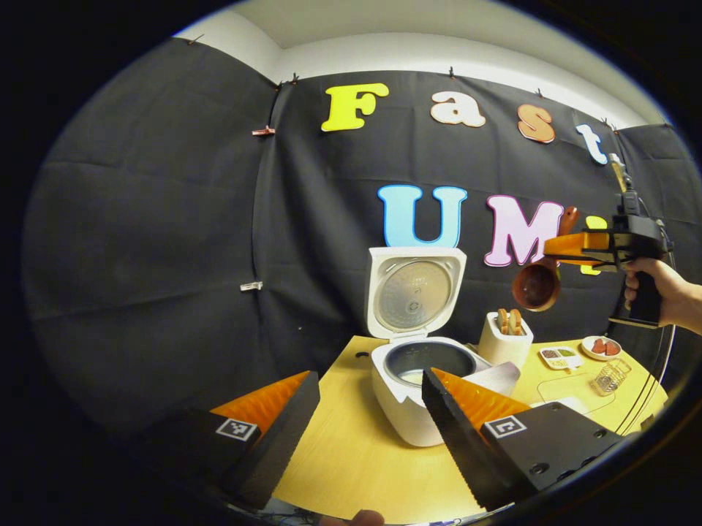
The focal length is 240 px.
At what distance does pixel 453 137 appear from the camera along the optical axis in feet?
2.399

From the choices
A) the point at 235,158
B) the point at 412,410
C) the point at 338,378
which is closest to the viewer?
the point at 412,410

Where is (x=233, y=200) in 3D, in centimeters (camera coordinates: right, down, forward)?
(-44.6, -26.9, 78.0)

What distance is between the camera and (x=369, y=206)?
32.98 inches

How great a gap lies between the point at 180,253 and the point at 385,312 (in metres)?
0.633

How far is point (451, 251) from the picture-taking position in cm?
48.8

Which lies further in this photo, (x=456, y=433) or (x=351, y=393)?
(x=351, y=393)

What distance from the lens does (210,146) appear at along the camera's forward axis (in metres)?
0.625

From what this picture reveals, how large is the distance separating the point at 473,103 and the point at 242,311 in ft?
4.547

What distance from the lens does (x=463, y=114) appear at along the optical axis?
699 mm

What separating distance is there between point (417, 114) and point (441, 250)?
2.344 ft

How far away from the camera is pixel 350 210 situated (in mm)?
854

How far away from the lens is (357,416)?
0.432 m

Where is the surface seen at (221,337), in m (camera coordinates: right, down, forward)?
(-0.479, 0.304, 0.729)

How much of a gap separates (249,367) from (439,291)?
2.729 feet

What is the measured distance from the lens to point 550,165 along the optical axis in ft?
2.061

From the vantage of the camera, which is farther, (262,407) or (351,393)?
(351,393)

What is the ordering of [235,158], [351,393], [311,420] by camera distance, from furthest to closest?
1. [235,158]
2. [351,393]
3. [311,420]

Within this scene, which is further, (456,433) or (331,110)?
(331,110)

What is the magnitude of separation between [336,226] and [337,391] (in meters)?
0.637

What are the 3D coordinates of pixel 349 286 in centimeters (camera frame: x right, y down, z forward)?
(-0.7, 10.2, 87.8)

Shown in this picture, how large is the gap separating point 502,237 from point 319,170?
0.766 meters

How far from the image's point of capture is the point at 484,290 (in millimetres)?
775
